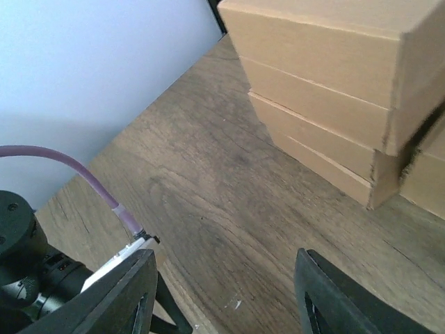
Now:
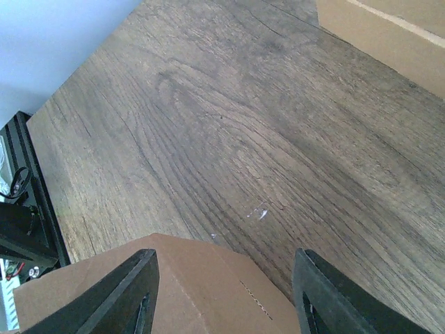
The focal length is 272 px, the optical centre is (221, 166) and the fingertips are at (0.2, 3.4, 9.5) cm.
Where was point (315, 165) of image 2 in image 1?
[277, 260]
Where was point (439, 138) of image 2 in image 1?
[364, 236]
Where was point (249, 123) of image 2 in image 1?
[224, 223]
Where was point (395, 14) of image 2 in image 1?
[318, 150]
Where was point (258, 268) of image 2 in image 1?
out of view
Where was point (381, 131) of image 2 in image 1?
[324, 231]
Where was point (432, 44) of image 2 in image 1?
[344, 173]
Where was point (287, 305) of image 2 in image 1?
out of view
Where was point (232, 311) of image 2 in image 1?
out of view
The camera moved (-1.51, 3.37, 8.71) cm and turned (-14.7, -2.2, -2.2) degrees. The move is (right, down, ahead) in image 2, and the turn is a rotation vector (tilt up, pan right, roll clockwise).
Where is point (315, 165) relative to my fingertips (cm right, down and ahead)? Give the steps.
In image 1: (277, 260)
Lens distortion: small
With the camera's turn undone = (277, 260) rotated by (14.7, 2.2, 2.2) degrees = (283, 189)
Parallax in x = 283 − 315 = -32 px
Pixels from centre = 283 − 221 = 62 px
Depth = (focal length × move right − pixels from centre × move ahead) / parallax = (272 × (-1.51) − 62 × 8.71) / (-32) = (-410.72 − 540.02) / (-32) = -950.74 / (-32) = 29.7 cm
Right of the camera = (x − centre x) × depth / focal length = (315 − 221) × 29.7 / 272 = 10.3 cm
Down from the camera = (y − centre y) × depth / focal length = (165 − 166) × 29.7 / 272 = -0.1 cm
From the fingertips = (right, down, depth) − fingertips = (10.3, -0.1, 29.7) − (0.2, 3.4, 9.5) = (10.1, -3.5, 20.2) cm
Is that point where the fingertips would close? no
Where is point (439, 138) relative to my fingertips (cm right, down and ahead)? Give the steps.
In image 1: (364, 236)
Lens distortion: small
With the camera's turn undone = (364, 236) rotated by (14.7, 2.2, 2.2) degrees = (371, 171)
Parallax in x = 371 − 439 = -68 px
Pixels from centre = 371 − 221 = 150 px
Depth = (focal length × move right − pixels from centre × move ahead) / parallax = (272 × (-1.51) − 150 × 8.71) / (-68) = (-410.72 − 1306.5) / (-68) = -1717.22 / (-68) = 25.3 cm
Right of the camera ≈ 20.5 cm
Down from the camera ≈ -2.7 cm
From the fingertips = (right, down, depth) − fingertips = (20.5, -2.7, 25.3) − (0.2, 3.4, 9.5) = (20.3, -6.1, 15.8) cm
Is that point where the fingertips would close? no
